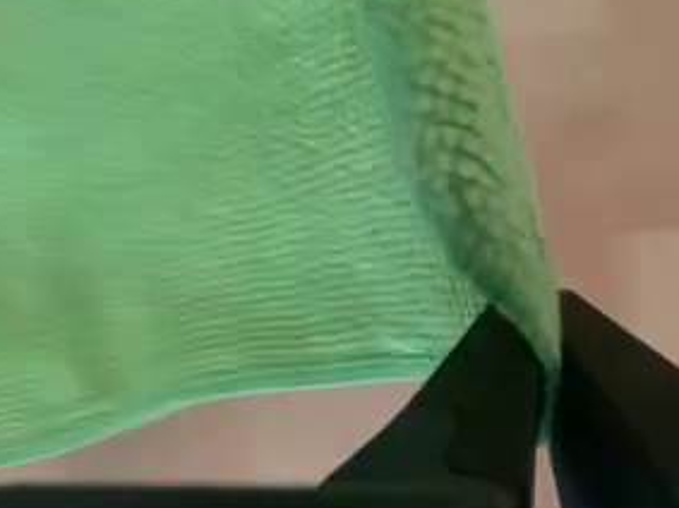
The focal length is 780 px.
1. What's the range from the camera to point 653,255?
17.7cm.
2. What's the range from the camera to point 293,365?
18.0cm.
3. What's the range from the camera to point 226,439?
18.9cm.
4. What's the range from the camera to point 41,415?
18.9cm.
5. What's the range from the camera to point 653,156?
17.3cm.
6. What's the range from the camera to point 164,61?
17.0cm.
7. I'd like to know the distance between point 653,255 and point 284,415.
9.5cm.
